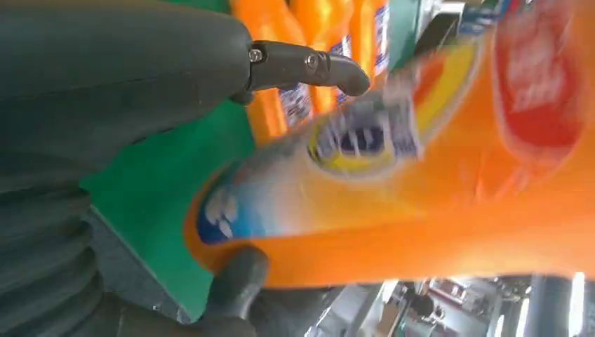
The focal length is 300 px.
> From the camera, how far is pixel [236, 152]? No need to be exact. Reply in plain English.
The range from the camera to pixel [236, 152] is 35cm.
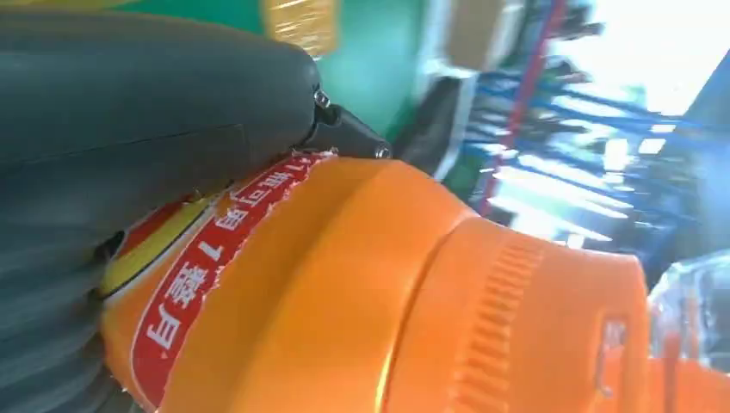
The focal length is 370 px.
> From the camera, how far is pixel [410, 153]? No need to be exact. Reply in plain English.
The range from the camera to pixel [410, 153] is 84cm.
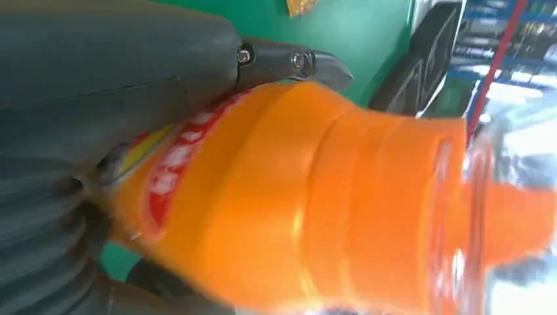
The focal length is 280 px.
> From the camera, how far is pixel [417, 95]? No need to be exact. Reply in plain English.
The range from the camera to pixel [417, 95] is 79cm.
